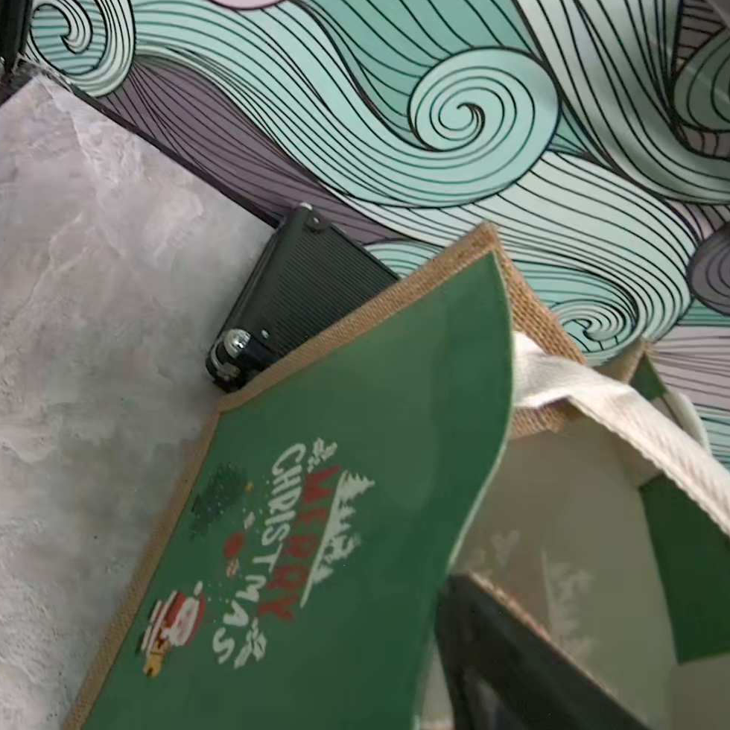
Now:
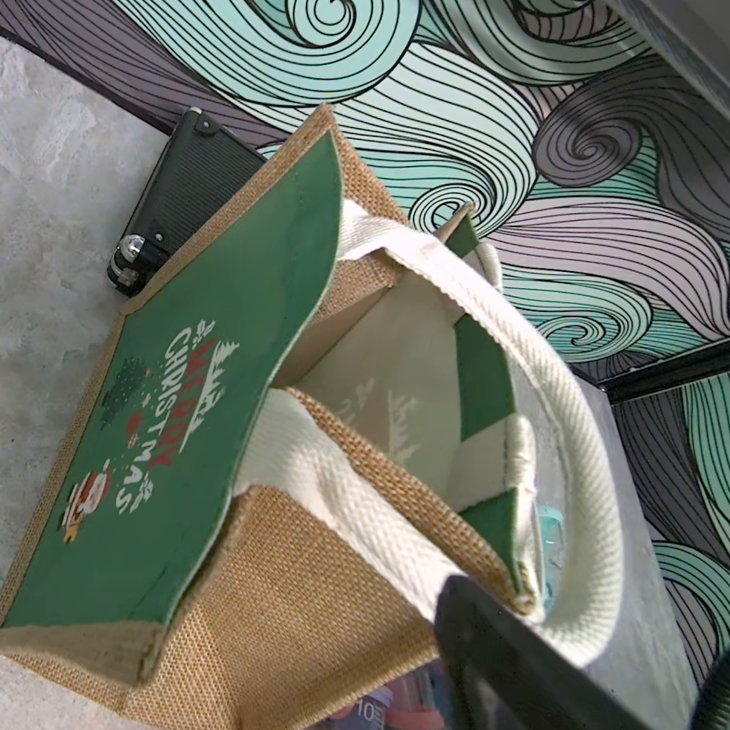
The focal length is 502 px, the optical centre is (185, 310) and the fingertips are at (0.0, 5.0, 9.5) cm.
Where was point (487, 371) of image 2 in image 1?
[712, 570]
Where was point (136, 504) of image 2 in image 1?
[243, 659]
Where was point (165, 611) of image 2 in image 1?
out of view
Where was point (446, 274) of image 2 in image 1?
[649, 435]
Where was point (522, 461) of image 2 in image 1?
out of view
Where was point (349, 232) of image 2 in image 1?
[525, 372]
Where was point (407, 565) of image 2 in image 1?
out of view
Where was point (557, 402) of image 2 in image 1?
out of view
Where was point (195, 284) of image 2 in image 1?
[309, 394]
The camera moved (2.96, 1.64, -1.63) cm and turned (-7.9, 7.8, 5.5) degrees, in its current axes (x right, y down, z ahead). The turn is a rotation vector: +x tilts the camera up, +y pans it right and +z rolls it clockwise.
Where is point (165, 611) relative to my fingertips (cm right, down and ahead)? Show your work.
Match in image 1: out of view, so can't triangulate
Depth by eye ≈ 14.3 cm
Right of the camera ≈ -0.5 cm
Down from the camera ≈ 8.0 cm
From the fingertips = (right, down, depth) - fingertips = (-0.5, 8.0, 14.3) - (0.0, 5.0, 9.5) = (-0.5, 3.0, 4.8) cm
Between the fingers? no
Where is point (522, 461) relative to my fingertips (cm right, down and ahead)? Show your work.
Match in image 1: out of view, so can't triangulate
Depth by eye ≈ 17.8 cm
Right of the camera ≈ 12.0 cm
Down from the camera ≈ 5.0 cm
From the fingertips = (right, down, depth) - fingertips = (12.0, 5.0, 17.8) - (0.0, 5.0, 9.5) = (12.0, 0.0, 8.3) cm
Between the fingers? no
